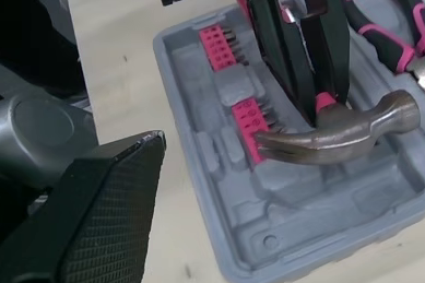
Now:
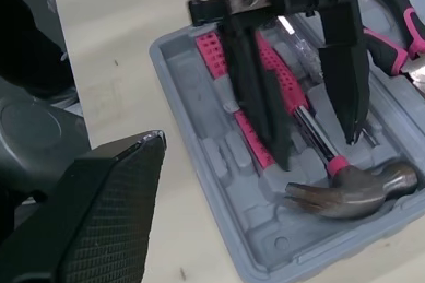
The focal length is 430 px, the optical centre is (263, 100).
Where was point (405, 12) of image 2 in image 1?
[415, 8]
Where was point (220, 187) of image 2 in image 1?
[210, 181]
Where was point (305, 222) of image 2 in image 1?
[295, 221]
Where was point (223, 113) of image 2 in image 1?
[221, 106]
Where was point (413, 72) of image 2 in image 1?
[419, 70]
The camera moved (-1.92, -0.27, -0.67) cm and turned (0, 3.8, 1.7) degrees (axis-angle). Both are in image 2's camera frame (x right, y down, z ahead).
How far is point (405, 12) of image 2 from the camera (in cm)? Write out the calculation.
Match in image 1: (415, 8)
Lens distortion: small
Corrected for the turn = (415, 8) rotated by (0, -3.8, -1.7) degrees = (381, 6)
Parallax in x = 381 - 405 = -24 px
Pixels from centre = 381 - 263 = 118 px
Depth = (focal length · move right - pixels from centre · move ahead) / parallax = (430 · (-1.92) - 118 · (-0.67)) / (-24) = (-825.6 - (-79.06)) / (-24) = -746.54 / (-24) = 31.1 cm
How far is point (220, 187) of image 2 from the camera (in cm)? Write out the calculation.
Match in image 1: (210, 181)
Lens distortion: small
Corrected for the turn = (210, 181) rotated by (0, -3.8, -1.7) degrees = (183, 184)
Parallax in x = 183 - 220 = -37 px
Pixels from centre = 183 - 263 = -80 px
Depth = (focal length · move right - pixels from centre · move ahead) / parallax = (430 · (-1.92) - (-80) · (-0.67)) / (-37) = (-825.6 - 53.6) / (-37) = -879.2 / (-37) = 23.8 cm
